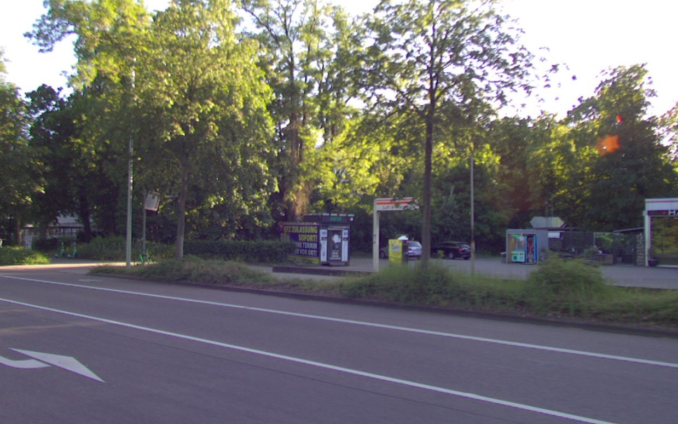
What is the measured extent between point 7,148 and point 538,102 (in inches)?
1243

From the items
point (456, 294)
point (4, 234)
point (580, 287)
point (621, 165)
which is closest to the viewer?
point (580, 287)

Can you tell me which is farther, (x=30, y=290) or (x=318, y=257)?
(x=318, y=257)

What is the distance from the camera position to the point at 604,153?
51.4 meters

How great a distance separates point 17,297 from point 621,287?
1407 centimetres

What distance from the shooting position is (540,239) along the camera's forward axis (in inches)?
1456

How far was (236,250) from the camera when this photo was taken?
114 feet

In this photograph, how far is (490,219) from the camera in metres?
52.1

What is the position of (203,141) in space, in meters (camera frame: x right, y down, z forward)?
(-4.37, -2.22, 17.39)

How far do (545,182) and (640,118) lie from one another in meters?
9.22

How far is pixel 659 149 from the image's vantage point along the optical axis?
48800 mm

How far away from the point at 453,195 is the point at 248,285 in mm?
38582

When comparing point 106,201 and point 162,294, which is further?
point 106,201

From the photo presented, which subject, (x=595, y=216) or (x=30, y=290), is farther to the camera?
(x=595, y=216)

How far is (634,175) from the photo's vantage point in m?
47.1

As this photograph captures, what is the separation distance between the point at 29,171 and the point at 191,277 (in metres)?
23.6

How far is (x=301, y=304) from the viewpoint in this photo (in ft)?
44.8

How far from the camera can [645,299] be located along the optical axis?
10.8 meters

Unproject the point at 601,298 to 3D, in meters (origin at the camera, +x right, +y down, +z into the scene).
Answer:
(5.24, 1.70, 11.37)

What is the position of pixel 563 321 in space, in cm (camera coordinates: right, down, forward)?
(434, 206, 1093)

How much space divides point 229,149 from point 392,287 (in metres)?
9.47

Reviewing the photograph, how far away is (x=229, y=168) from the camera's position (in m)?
20.4

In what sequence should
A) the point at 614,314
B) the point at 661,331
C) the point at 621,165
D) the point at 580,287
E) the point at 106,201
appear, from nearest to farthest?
the point at 661,331
the point at 614,314
the point at 580,287
the point at 106,201
the point at 621,165
